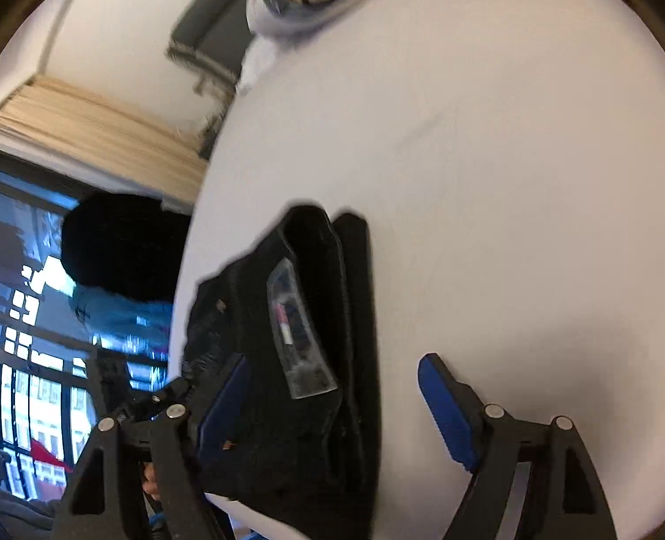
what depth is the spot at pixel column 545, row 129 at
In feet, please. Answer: The camera is 0.4 feet from the spot at pixel column 545, row 129.
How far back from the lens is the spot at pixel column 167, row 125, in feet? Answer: The depth is 5.9 feet.
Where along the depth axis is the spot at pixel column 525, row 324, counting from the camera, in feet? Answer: I'd say 0.4 feet.
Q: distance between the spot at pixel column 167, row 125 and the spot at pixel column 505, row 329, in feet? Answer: ~8.5 feet
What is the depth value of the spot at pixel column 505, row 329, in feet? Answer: The depth is 0.4 feet.
